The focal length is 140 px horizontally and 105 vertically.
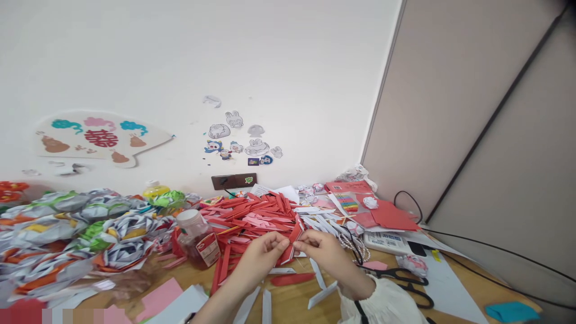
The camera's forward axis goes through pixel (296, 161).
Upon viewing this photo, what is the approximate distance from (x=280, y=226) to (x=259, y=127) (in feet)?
1.463

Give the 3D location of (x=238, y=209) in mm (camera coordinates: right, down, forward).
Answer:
(-201, 224, 499)

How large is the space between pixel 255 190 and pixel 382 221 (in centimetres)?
47.7

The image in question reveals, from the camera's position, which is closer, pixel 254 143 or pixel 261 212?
pixel 261 212

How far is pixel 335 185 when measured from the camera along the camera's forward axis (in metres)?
0.662

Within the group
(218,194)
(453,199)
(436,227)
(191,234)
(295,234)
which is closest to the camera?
(295,234)

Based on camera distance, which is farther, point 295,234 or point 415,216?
point 415,216

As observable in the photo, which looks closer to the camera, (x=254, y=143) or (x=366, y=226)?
(x=366, y=226)

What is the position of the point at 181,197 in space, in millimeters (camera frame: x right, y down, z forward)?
(-239, 99, 298)

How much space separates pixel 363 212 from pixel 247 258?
17.33 inches

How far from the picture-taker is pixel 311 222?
45.1 centimetres

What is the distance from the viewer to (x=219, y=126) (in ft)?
1.617

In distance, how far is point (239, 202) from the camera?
540mm

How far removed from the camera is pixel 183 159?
518 millimetres

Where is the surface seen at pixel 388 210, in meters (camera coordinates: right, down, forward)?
(0.338, 0.241, 0.528)

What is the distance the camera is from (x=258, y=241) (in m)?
0.250

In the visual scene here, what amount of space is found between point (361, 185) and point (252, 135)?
0.583 meters

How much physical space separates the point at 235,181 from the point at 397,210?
645 mm

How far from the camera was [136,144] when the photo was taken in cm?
45.1

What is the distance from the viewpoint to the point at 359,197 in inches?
23.79

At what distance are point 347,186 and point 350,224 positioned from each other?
254 millimetres

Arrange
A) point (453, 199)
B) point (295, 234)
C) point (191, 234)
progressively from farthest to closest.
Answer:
point (453, 199) > point (191, 234) > point (295, 234)

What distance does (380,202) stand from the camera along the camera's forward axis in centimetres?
61.1
